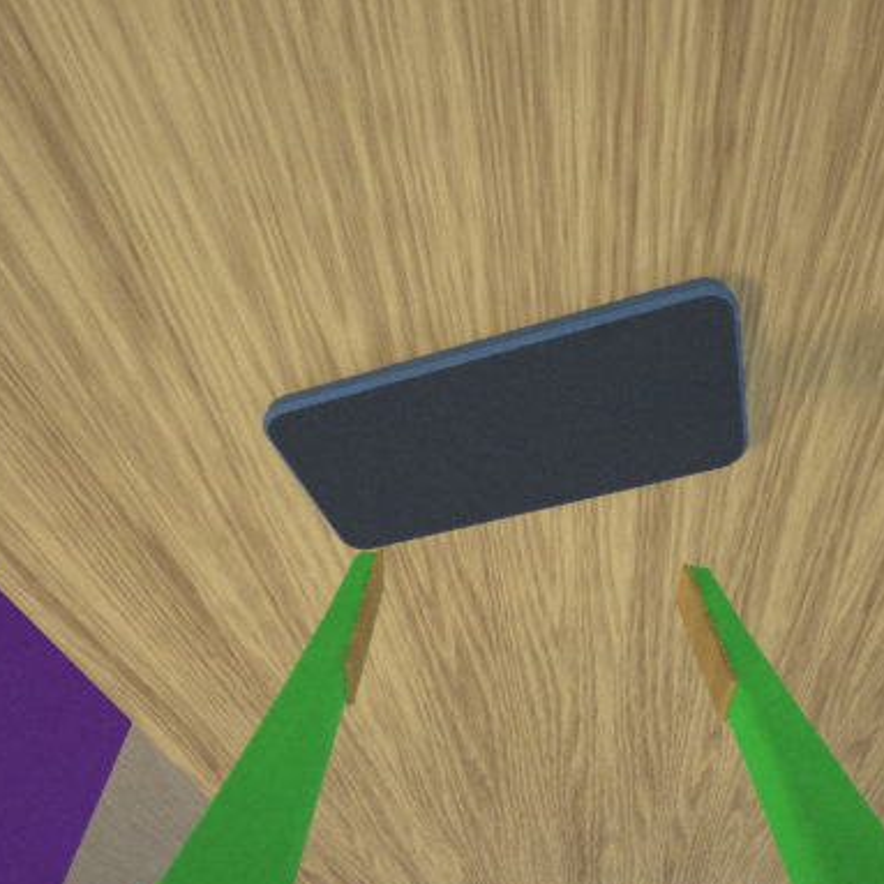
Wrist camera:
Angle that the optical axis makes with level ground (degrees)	49
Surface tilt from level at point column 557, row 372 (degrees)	0
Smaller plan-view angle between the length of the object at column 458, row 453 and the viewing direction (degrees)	67
